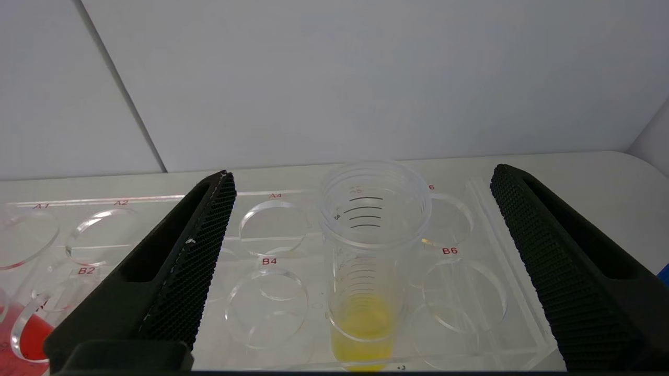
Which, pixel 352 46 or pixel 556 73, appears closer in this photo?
pixel 352 46

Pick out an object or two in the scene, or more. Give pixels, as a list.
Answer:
- yellow-pigment tube (366, 261)

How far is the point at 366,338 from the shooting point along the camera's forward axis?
5.74 inches

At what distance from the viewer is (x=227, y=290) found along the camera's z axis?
198 millimetres

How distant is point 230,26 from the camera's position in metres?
0.201

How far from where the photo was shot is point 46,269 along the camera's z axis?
21.6 cm

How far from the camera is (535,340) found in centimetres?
18.1

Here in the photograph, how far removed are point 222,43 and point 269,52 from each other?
29 millimetres

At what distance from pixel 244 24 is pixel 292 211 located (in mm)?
123

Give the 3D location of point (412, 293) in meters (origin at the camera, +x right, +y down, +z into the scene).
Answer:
(0.044, 0.058, 0.196)

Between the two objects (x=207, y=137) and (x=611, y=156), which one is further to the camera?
(x=611, y=156)

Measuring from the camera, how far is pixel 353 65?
22.4cm

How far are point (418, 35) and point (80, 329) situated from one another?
21.9 centimetres

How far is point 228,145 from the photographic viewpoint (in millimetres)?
264

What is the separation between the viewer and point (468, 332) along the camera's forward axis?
0.183 m

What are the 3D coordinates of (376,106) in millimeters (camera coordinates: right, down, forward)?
(28, -63, 248)

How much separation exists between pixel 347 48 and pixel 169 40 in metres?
0.108

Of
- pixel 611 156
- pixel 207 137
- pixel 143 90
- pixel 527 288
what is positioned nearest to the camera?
pixel 527 288
